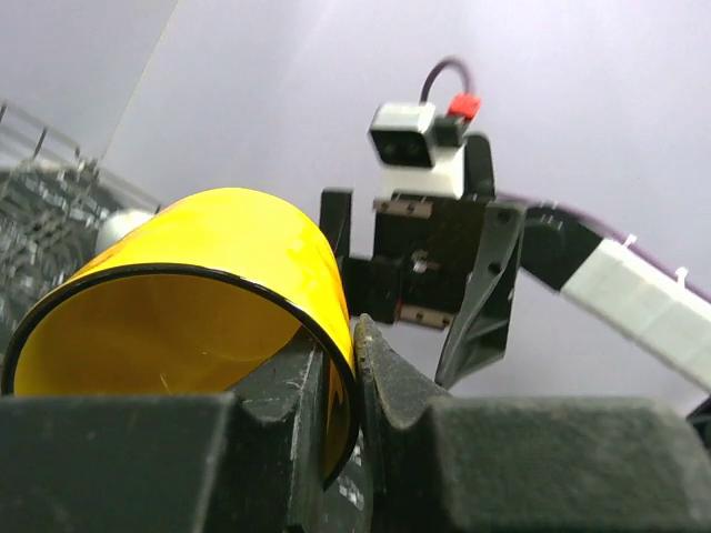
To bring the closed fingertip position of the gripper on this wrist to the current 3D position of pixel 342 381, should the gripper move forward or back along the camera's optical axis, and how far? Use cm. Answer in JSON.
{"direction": "back", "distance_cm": 4.0}

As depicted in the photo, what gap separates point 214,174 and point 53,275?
1.030 ft

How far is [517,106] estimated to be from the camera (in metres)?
0.594

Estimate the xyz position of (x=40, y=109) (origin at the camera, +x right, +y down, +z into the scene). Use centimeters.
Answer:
(-47.0, -24.5, 65.8)

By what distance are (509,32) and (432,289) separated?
1.473ft

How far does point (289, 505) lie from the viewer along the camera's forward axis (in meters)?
0.067

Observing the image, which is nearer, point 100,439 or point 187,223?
point 100,439

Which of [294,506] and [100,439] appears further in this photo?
[294,506]

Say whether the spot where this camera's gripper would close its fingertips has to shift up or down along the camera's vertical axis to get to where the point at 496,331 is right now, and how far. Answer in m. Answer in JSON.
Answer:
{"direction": "down", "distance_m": 0.021}

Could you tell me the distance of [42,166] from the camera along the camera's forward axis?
2.318 feet

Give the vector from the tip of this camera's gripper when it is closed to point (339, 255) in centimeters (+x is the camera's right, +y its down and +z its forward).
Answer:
(-0.4, -2.9, 16.0)

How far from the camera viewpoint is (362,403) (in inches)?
4.14

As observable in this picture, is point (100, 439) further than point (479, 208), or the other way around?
point (479, 208)

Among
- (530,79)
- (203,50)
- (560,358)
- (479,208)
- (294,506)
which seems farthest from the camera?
(203,50)

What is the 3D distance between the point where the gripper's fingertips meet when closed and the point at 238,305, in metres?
0.043

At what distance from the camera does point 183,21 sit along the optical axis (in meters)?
0.729

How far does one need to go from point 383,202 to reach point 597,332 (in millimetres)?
500

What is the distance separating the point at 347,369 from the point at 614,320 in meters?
0.314

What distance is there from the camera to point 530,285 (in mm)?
657

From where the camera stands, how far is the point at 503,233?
0.259 meters

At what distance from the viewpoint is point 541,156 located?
1.972 feet

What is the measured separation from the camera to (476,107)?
0.295m

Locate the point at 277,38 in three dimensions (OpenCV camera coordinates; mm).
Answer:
(-112, -367, 686)

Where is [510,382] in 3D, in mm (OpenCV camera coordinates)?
(262, 182, 697)

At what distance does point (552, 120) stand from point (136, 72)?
687 mm

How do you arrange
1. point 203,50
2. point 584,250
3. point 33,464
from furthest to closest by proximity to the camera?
point 203,50
point 584,250
point 33,464

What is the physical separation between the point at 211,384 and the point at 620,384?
69.1 cm
